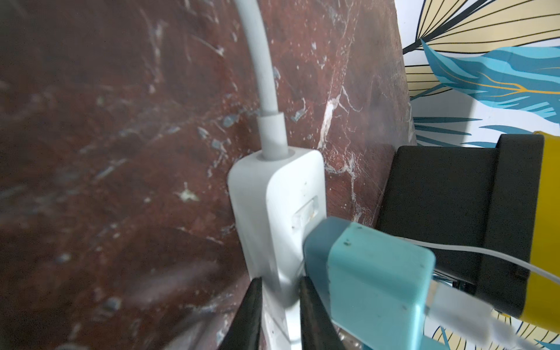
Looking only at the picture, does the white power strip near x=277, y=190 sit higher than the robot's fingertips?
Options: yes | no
yes
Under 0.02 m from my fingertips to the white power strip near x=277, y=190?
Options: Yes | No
No
